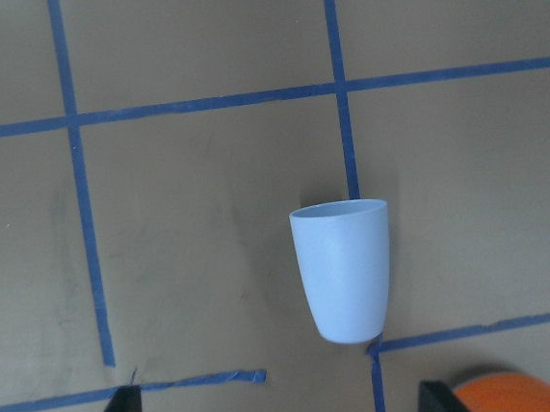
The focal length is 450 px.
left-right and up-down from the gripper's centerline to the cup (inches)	2.3 to the right, 1.4 up
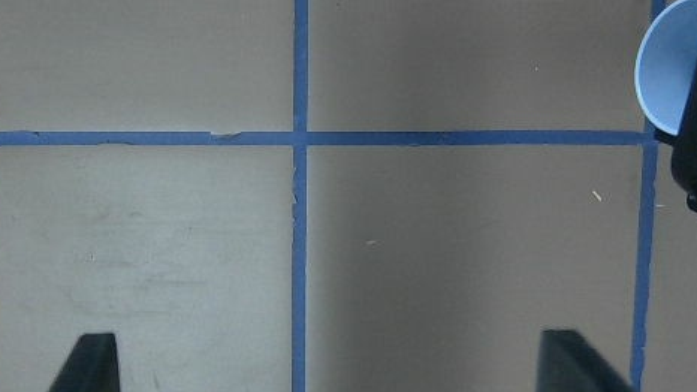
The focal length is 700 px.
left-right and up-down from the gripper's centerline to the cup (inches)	7.7 to the right, 2.5 up
